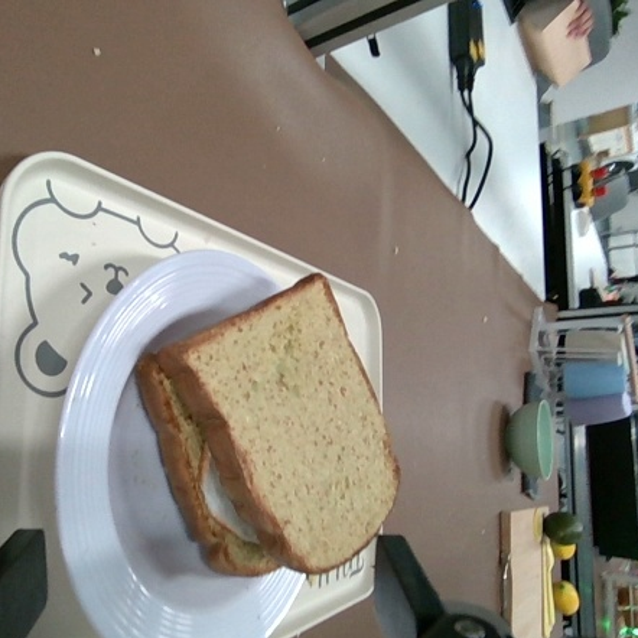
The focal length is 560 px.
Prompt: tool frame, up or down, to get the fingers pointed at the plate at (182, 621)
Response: You'd move down.

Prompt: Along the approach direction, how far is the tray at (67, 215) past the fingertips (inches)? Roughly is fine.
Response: 5 inches.

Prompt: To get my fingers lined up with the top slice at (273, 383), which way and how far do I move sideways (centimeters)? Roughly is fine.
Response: 2 centimeters right.

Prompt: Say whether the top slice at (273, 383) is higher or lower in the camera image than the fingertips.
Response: The top slice at (273, 383) is higher in the camera image.

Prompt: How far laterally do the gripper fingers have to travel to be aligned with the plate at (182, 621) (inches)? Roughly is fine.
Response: 1 inch left.

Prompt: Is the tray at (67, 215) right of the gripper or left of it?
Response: Left.

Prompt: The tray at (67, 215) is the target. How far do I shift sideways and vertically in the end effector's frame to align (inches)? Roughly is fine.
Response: You'd move 3 inches left and 5 inches up.

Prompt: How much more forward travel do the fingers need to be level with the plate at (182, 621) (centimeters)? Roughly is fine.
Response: 11 centimeters.

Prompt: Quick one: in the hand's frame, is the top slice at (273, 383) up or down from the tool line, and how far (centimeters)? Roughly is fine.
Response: The gripper should go 4 centimeters up.

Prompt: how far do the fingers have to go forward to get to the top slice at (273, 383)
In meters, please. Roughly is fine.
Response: 0.12 meters.

